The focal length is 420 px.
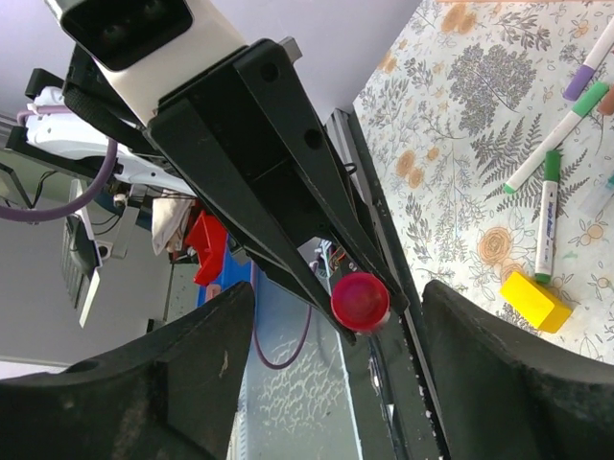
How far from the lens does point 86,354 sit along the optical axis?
2.15 metres

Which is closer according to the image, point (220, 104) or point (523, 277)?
point (220, 104)

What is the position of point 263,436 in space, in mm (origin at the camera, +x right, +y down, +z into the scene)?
(-76, 363, 729)

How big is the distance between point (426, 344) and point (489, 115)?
0.887 feet

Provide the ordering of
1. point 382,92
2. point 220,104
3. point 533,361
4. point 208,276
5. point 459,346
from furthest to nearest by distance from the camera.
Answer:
point 208,276 > point 382,92 > point 220,104 > point 459,346 > point 533,361

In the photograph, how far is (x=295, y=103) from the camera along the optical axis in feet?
0.58

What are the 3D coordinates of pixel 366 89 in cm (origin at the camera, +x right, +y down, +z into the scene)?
(10.9, -25.8, 75.8)

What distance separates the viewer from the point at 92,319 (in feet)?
7.36

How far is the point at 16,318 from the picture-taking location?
2.10 metres

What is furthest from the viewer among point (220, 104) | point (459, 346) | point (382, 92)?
point (382, 92)

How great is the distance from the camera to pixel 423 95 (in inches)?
23.15

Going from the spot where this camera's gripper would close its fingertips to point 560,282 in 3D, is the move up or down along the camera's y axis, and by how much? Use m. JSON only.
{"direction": "down", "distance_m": 0.024}

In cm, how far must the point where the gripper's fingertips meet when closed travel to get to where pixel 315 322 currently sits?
54.6

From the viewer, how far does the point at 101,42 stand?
16.7 centimetres

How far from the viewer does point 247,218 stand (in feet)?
0.58

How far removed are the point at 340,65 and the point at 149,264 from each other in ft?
6.79

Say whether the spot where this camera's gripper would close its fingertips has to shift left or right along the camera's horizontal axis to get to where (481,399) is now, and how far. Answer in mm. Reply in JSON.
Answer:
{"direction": "right", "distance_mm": 25}

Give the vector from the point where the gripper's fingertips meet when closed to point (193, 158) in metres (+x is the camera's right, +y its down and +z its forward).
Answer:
(-0.058, -0.049, 0.026)

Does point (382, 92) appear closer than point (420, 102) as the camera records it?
No

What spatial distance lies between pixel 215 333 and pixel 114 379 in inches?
1.67

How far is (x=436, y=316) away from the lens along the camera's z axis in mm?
124

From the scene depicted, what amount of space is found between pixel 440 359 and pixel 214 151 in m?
0.12

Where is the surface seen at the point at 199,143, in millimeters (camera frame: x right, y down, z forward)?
(-44, -36, 174)

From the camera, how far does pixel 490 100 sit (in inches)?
18.32

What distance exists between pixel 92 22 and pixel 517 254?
0.37 metres

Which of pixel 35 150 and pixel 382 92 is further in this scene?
pixel 382 92

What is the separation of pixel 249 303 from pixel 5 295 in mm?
2481
